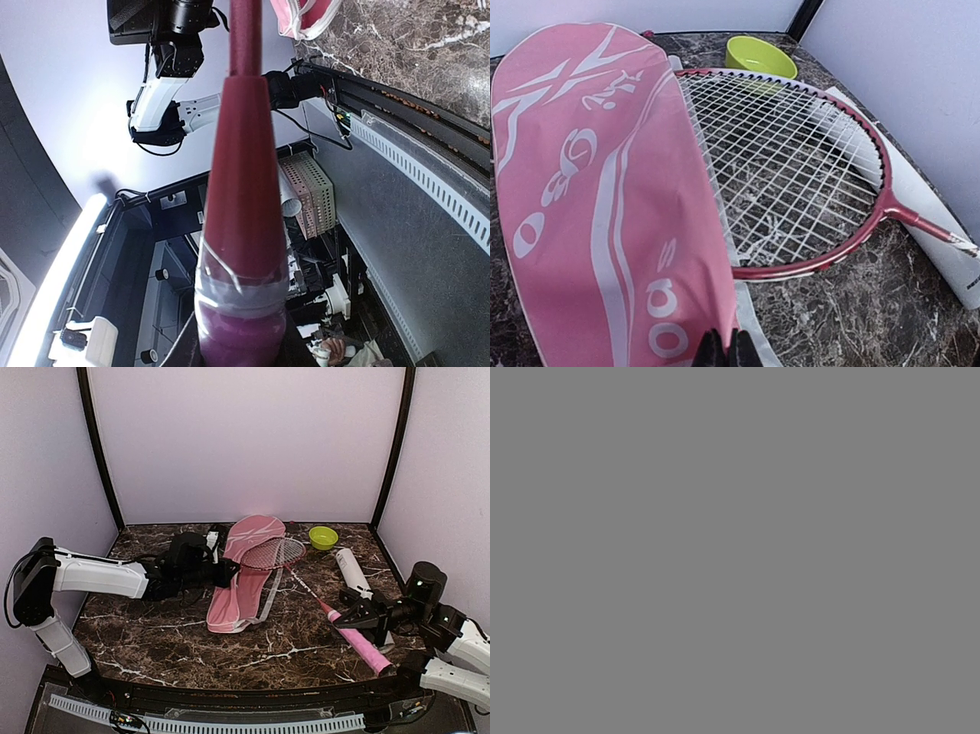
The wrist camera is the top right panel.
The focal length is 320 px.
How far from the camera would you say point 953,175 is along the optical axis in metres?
0.56

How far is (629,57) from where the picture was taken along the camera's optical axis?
0.34 m

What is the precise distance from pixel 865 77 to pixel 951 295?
1.617 feet

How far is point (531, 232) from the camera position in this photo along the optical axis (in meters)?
0.19

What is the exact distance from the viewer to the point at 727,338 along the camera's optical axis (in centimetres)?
8.4

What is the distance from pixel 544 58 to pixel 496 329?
30.0cm

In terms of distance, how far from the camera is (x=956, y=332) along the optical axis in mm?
335

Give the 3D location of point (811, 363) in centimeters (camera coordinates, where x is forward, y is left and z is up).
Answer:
(25.3, -7.2, -16.5)

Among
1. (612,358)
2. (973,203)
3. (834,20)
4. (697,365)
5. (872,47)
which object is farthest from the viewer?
(834,20)

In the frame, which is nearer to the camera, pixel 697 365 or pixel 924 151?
pixel 697 365

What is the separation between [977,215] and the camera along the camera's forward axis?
0.53 meters

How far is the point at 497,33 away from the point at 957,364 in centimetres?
77.4

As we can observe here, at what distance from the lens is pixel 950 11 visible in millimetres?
454

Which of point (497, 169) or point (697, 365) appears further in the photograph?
point (497, 169)

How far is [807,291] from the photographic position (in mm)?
297

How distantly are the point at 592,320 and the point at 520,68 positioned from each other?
304 millimetres

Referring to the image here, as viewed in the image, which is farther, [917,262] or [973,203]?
[973,203]

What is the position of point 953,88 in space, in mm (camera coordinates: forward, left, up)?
(507, -439, 185)

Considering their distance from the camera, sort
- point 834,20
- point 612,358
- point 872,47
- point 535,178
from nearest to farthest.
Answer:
point 612,358 < point 535,178 < point 872,47 < point 834,20

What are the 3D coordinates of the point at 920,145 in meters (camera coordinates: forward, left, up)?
(0.601, -0.403, 0.080)

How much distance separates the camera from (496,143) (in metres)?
0.24

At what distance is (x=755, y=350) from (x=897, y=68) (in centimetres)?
68.0

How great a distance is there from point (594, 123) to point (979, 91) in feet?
2.12
